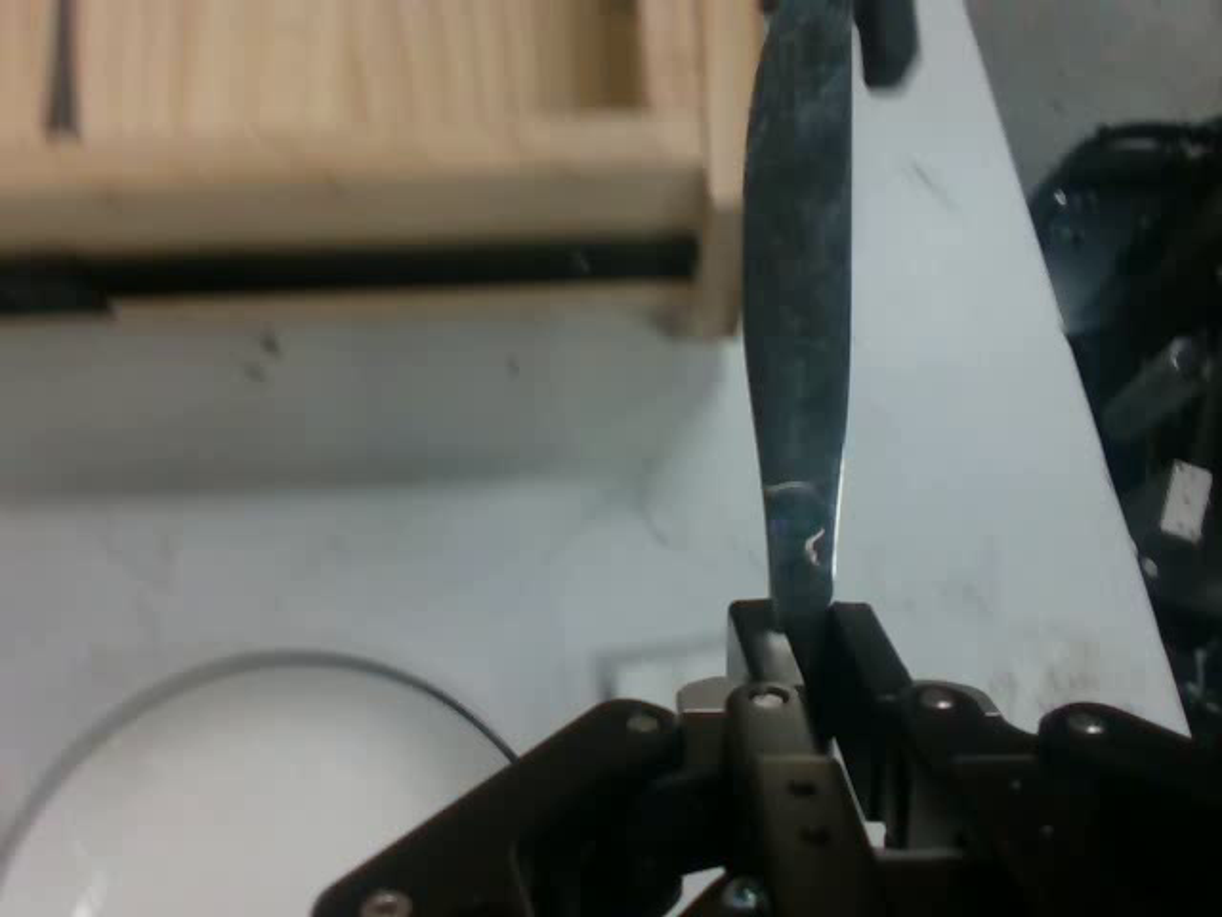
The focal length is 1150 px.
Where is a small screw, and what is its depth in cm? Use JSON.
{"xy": [936, 698], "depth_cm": 13.8}
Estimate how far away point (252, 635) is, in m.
0.359
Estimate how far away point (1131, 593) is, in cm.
35.6
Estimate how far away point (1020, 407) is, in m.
0.373
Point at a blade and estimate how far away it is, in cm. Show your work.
Position in the image: (799, 142)
Edges: (745, 335), (848, 336)
Apparent size = sqrt((848 - 745)**2 + (336 - 335)**2) = 103 px
True size ~ 1.5 cm
Depth = focal length * true size / apparent size = 1150 * 1.5 / 103 = 16.7 cm
